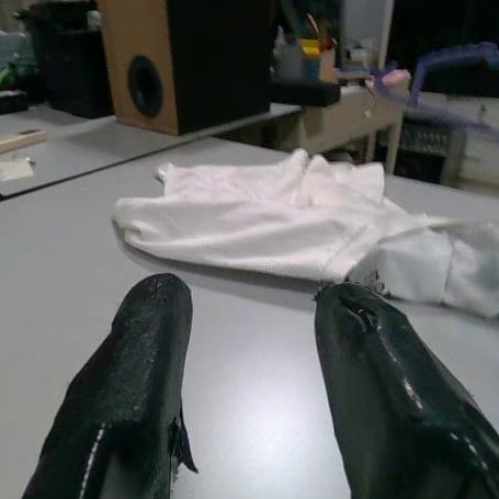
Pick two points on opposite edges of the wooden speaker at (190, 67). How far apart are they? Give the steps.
Physical span ≈ 31.4 cm
Opposite edges: (108, 67), (269, 67)
Span in the image = 269 - 108 = 161 px
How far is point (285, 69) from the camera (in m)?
1.016
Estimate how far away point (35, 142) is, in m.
0.783
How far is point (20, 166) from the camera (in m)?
0.665
